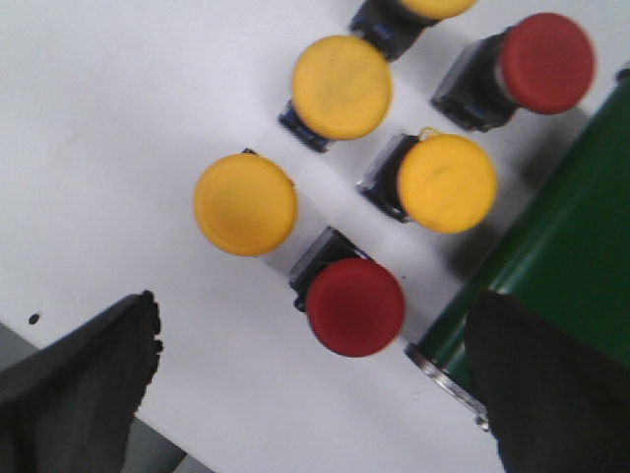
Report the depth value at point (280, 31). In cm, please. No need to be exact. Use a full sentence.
The range from the camera to point (280, 31) is 25 centimetres.
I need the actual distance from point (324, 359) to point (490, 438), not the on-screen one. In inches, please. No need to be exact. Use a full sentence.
The Euclidean distance from point (324, 359) to point (490, 438) measures 4 inches.
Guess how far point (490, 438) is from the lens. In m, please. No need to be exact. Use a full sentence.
Point (490, 438) has a depth from the camera of 0.28 metres.
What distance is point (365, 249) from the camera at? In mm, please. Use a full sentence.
From the viewpoint of this photo, point (365, 249) is 258 millimetres away.
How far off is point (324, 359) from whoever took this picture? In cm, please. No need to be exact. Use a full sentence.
Seen from the camera, point (324, 359) lies at a depth of 26 centimetres.
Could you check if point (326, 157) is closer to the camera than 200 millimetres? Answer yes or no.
no
